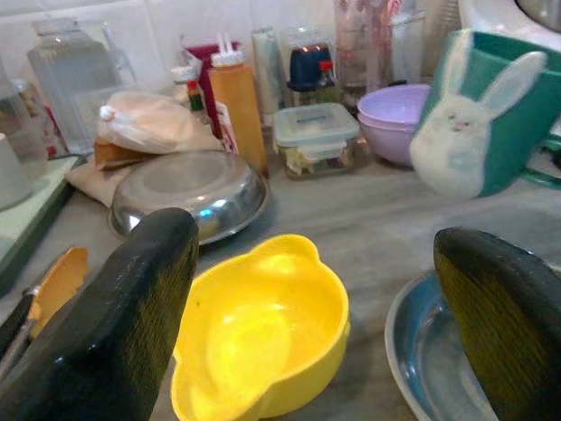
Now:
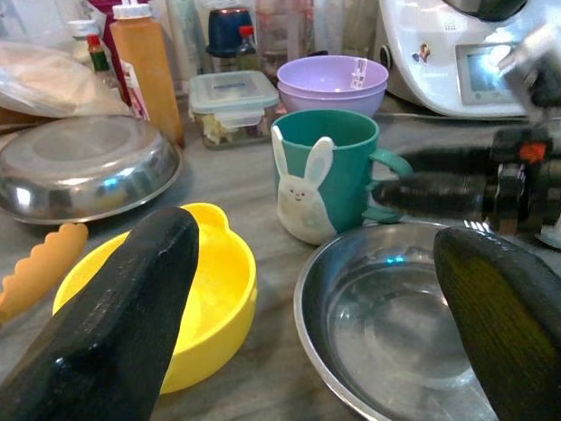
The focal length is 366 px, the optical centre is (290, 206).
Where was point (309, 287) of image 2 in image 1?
[399, 321]
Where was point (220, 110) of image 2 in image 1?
[303, 143]
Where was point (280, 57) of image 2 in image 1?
[359, 88]
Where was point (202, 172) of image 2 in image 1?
[285, 202]
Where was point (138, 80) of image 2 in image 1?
[231, 118]
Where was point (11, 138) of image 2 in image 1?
[125, 172]
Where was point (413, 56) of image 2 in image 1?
hidden
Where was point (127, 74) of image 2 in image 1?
[220, 113]
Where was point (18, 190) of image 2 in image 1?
[131, 218]
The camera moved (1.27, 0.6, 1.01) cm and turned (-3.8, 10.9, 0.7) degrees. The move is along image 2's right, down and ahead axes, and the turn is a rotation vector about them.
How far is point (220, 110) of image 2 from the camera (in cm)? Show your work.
In image 1: (303, 143)
Lens distortion: small
Without the rotation = (303, 143) rotated by (3.8, -10.9, -0.7) degrees = (232, 117)
Shift in x = 232 − 220 = 12 px
Pixels from centre = 232 − 290 = -58 px
Depth = (focal length × move right − pixels from centre × move ahead) ÷ shift = (366 × 1.27 − (-58) × 1.01) ÷ 12 = (464.82 − (-58.58)) ÷ 12 = 523.4 ÷ 12 = 43.6 cm
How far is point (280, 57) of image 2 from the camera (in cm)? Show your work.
In image 1: (359, 88)
Lens distortion: small
Without the rotation = (359, 88) rotated by (3.8, -10.9, -0.7) degrees = (288, 62)
Shift in x = 288 − 280 = 8 px, too small to triangulate
Depth by eye ≈ 53.7 cm
